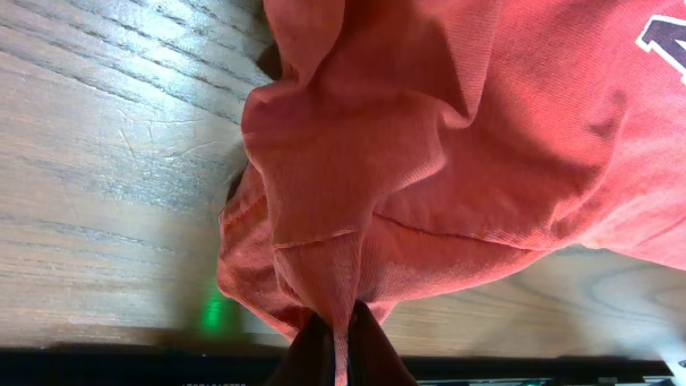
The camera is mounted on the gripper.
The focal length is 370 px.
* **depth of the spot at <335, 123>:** 0.117m
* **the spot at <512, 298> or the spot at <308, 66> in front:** the spot at <308, 66>
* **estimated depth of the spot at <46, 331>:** 0.203m
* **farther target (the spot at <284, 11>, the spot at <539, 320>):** the spot at <539, 320>
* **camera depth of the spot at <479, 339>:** 0.345m
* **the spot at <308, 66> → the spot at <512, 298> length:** 0.256m
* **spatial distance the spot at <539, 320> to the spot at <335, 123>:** 0.317m
